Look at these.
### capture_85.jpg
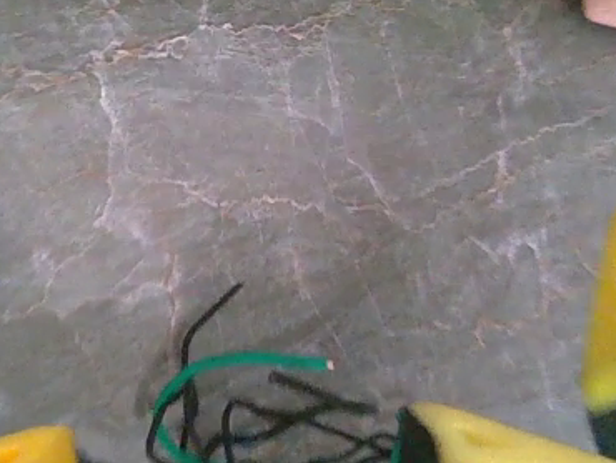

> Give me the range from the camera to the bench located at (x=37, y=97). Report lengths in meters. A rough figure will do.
approx. 0.15 m
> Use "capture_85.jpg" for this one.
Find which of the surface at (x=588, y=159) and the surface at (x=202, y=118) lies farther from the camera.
the surface at (x=588, y=159)
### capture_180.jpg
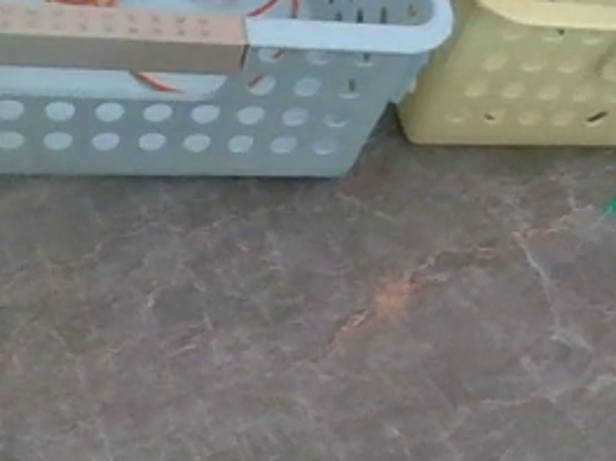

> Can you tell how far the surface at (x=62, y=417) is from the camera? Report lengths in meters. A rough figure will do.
approx. 0.26 m
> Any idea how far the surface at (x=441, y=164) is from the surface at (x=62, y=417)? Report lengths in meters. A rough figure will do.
approx. 0.17 m
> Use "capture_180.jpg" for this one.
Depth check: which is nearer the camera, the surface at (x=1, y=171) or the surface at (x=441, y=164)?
the surface at (x=1, y=171)
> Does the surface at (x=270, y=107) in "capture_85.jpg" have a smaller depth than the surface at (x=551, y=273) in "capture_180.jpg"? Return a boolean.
true
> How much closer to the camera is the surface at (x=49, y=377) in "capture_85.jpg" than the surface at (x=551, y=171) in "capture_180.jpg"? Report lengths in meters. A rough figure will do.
0.21 m
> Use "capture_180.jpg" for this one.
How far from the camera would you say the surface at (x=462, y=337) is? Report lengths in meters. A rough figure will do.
approx. 0.31 m
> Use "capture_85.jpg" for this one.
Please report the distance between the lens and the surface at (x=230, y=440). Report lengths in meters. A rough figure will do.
approx. 0.18 m
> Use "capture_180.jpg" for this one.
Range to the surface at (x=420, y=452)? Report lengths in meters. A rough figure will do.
approx. 0.29 m
